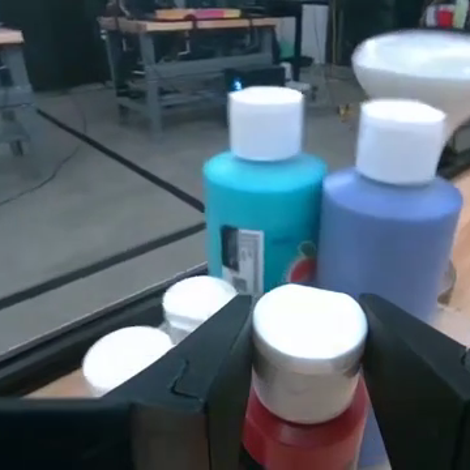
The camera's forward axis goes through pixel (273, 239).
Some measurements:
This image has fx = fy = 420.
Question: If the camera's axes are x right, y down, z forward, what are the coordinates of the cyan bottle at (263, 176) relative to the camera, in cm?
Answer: (-0.4, -2.2, 15.3)

